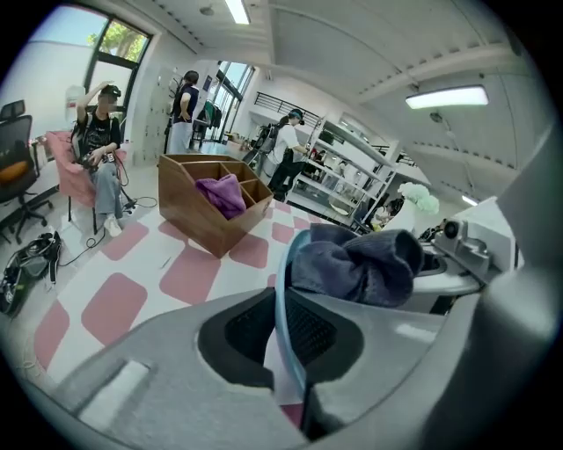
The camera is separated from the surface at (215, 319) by 55 mm.
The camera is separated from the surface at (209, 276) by 171 mm.
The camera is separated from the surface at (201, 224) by 184 mm.
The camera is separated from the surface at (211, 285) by 162 mm.
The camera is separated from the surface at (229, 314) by 62 mm.
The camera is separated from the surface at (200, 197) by 164 mm.
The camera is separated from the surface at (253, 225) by 304 mm.
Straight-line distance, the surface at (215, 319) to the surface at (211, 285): 128 mm.
